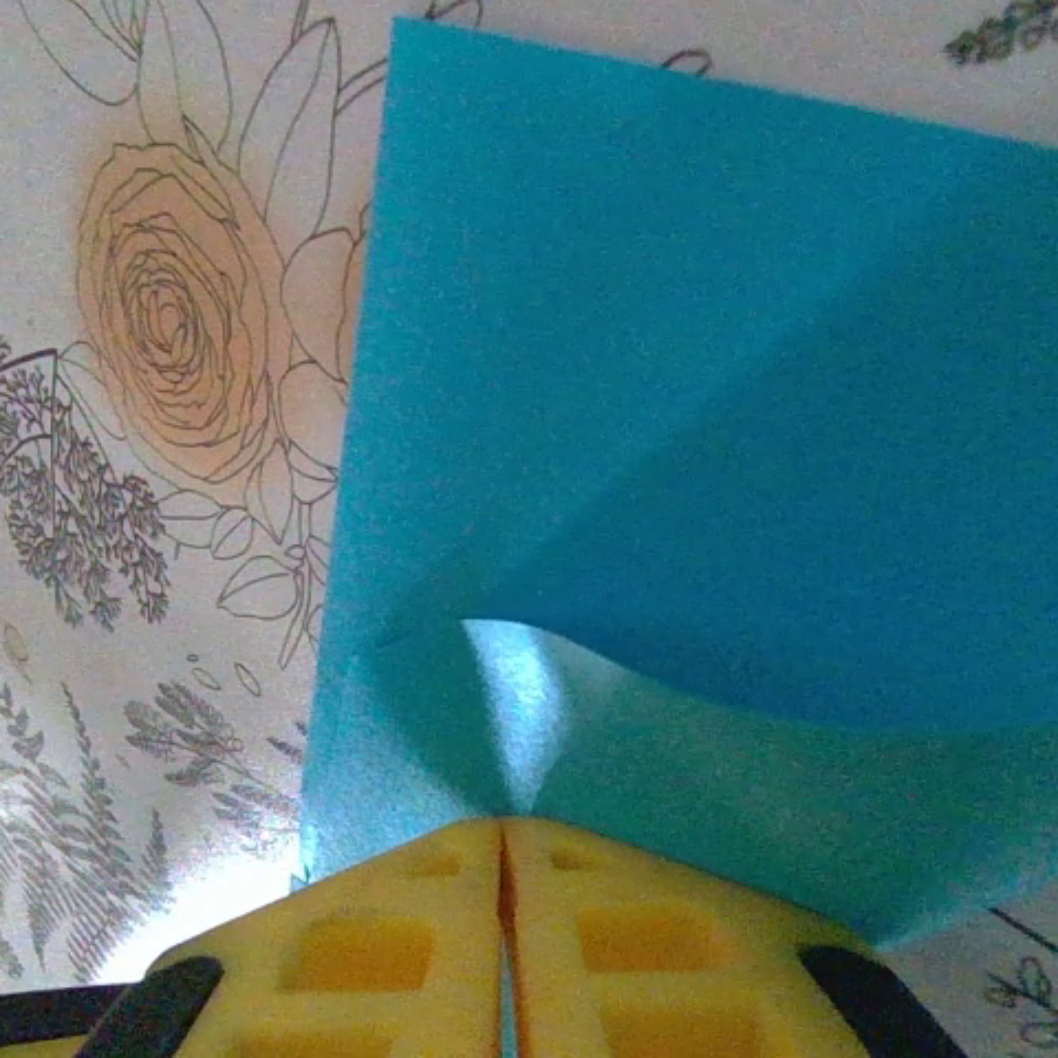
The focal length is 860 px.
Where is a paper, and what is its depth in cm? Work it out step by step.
Location: (737, 441)
Edge pixels: (740, 881), (834, 107)
Span in pixels = √((834 - 740)² + (881 - 107)²) = 780 px
Physical span ≈ 5.9 cm
Depth = focal length × physical span / span in pixels = 860 × 5.9 / 780 = 6.5 cm
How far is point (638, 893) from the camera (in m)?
0.072
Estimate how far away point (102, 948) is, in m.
0.185
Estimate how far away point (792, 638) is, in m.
0.062
